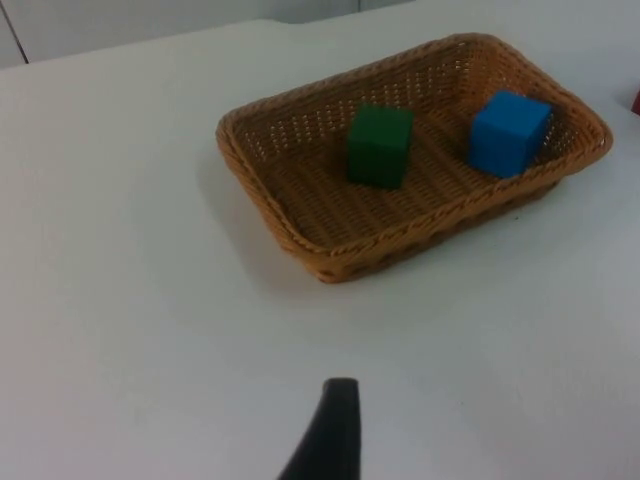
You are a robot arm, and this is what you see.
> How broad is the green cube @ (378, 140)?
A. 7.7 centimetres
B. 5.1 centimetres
B
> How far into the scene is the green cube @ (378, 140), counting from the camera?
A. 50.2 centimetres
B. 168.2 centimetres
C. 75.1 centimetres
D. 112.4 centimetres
A
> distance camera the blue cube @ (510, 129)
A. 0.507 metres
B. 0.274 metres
A
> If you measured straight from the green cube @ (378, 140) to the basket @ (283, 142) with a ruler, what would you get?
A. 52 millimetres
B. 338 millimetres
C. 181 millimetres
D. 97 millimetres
D
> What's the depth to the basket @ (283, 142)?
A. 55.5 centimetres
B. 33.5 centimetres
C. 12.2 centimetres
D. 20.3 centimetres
A
